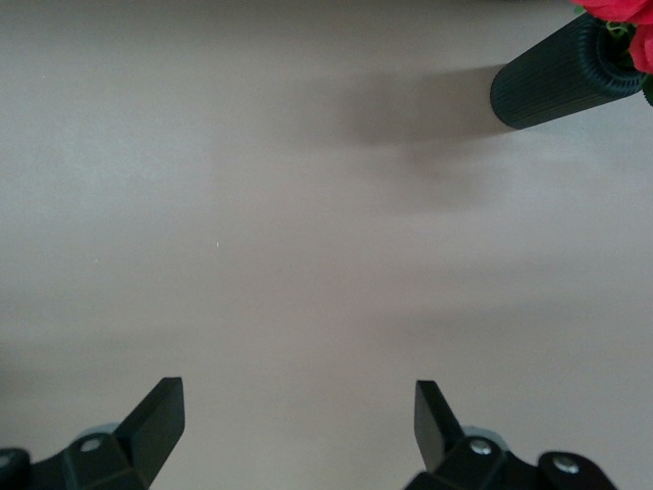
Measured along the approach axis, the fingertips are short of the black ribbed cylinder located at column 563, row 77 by 28 centimetres.
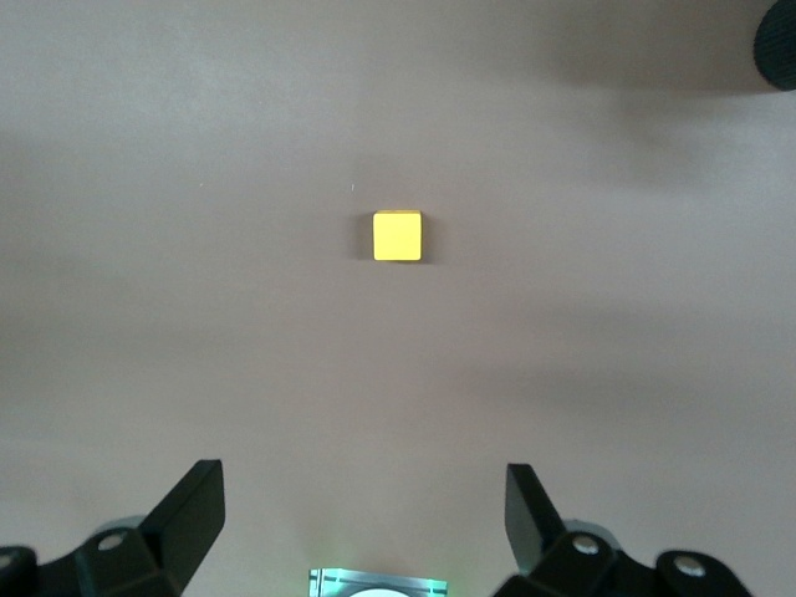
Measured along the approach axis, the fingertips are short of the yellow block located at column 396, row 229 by 34 centimetres.
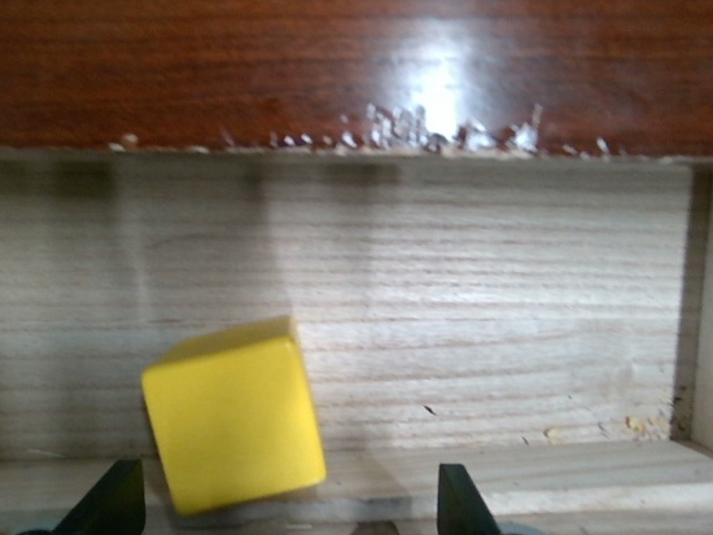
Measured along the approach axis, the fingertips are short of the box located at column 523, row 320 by 5 centimetres.
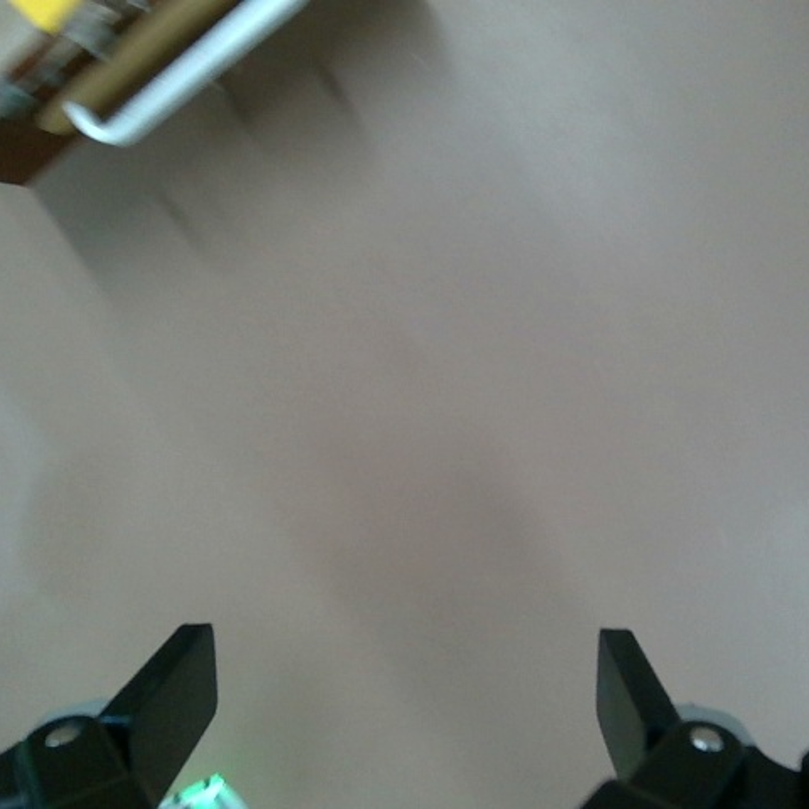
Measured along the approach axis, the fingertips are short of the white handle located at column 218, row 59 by 25 centimetres.
